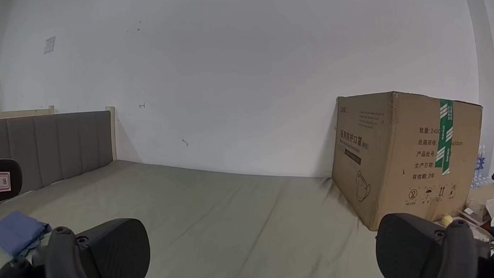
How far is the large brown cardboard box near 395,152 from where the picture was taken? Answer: About 0.567 meters.
